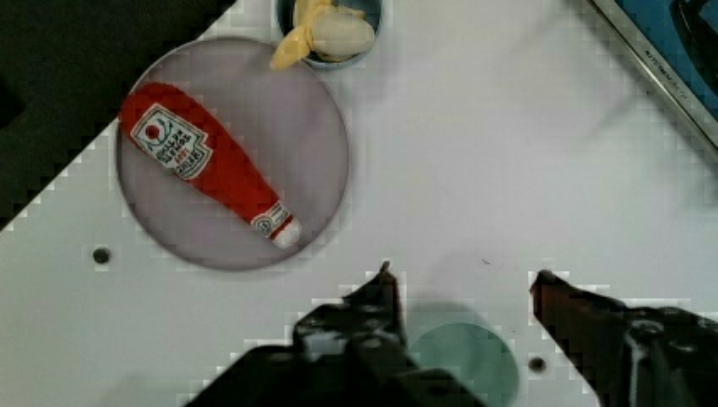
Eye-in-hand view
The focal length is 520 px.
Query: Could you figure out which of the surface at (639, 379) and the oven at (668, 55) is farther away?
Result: the oven at (668, 55)
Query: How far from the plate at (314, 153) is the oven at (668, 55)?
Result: about 15.4 inches
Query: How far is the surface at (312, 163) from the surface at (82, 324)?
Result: about 12.4 inches
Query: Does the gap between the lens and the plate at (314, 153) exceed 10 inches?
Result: yes
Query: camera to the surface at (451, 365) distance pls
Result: about 22.9 inches
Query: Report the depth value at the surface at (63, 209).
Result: about 23.3 inches
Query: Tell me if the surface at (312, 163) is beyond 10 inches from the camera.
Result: yes
